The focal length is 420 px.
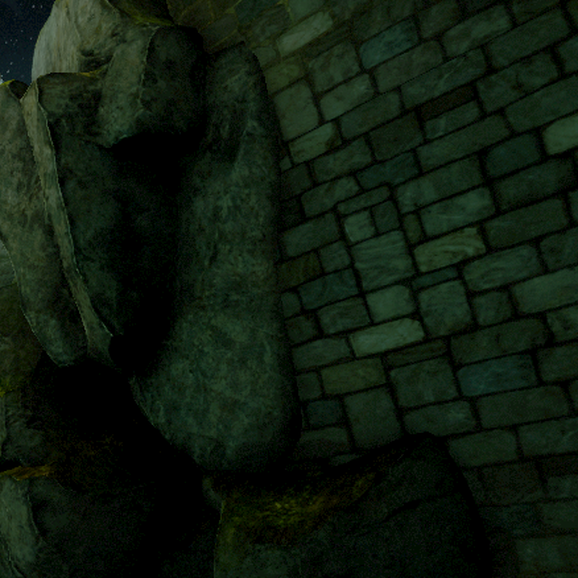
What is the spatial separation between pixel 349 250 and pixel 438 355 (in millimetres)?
1952

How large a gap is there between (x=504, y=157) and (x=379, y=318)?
2.64 meters

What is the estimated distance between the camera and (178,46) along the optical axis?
7.02 meters

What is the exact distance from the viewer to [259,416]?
6541 millimetres

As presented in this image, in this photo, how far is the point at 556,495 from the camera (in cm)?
511

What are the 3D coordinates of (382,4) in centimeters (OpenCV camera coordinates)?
(134, -407, 615)

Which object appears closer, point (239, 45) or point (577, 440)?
point (577, 440)

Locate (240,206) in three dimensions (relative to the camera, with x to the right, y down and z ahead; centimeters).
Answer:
(-77, -131, 676)

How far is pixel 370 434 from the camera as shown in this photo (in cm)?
606

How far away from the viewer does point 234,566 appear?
194 inches

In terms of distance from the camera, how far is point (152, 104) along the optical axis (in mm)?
6715

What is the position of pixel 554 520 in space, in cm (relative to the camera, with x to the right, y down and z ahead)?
(327, 285, 511)

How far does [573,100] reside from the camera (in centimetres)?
516

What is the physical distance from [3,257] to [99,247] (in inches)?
344

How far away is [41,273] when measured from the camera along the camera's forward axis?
24.3ft

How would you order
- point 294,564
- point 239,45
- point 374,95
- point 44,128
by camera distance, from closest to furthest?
point 294,564 < point 374,95 < point 44,128 < point 239,45

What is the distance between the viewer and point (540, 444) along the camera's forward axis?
17.0 ft

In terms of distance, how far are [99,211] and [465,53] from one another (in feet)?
18.8

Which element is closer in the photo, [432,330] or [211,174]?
[432,330]

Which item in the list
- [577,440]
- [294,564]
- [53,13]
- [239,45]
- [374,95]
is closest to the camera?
[294,564]

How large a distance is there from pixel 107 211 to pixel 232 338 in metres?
2.82

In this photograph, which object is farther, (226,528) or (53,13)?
(53,13)

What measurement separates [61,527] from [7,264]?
353 inches
